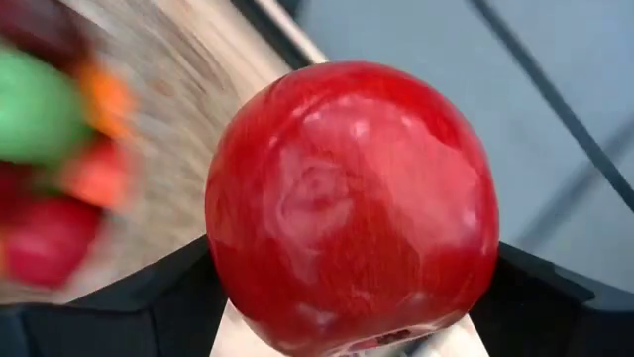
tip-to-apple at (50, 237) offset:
left 0.228 m, down 0.079 m, forward 0.132 m
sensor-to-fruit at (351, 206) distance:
0.067 m
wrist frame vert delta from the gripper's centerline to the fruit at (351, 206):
up 0.027 m
